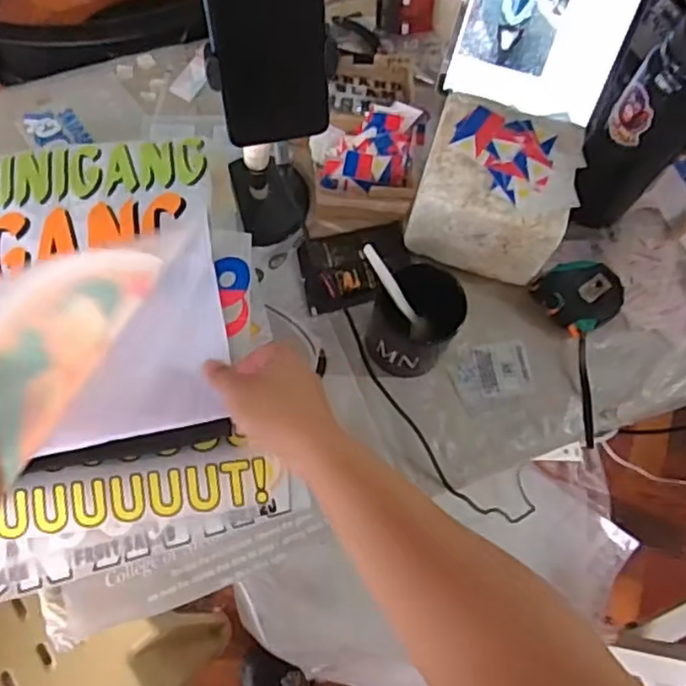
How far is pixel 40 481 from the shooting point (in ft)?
1.796

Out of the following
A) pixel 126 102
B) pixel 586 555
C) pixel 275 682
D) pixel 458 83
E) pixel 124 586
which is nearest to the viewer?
pixel 124 586

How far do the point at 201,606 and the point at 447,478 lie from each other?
0.839 metres

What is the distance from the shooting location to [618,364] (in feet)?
2.208

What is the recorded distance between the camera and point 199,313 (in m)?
0.580

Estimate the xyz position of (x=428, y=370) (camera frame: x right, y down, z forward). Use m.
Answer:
(0.085, 0.026, 0.663)

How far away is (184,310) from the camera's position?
57.8 centimetres

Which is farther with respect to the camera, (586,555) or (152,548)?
(586,555)

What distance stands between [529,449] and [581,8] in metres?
0.421

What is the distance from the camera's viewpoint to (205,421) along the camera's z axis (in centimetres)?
55.9

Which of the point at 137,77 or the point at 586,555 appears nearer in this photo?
the point at 137,77

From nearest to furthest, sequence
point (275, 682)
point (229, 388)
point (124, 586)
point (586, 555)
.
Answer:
point (229, 388)
point (124, 586)
point (586, 555)
point (275, 682)

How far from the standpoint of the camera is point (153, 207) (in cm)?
60.4

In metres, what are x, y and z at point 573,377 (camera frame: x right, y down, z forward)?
(0.232, 0.034, 0.670)

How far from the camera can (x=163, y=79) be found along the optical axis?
761 millimetres

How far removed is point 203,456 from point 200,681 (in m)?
0.884

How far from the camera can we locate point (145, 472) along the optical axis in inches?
21.99

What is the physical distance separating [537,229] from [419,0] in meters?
0.372

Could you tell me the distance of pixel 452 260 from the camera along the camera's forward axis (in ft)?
2.262

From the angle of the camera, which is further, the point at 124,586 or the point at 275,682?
the point at 275,682

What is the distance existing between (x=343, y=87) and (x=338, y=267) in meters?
0.219

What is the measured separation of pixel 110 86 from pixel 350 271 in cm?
36.7

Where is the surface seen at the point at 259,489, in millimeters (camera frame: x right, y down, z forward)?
(-72, 125, 564)
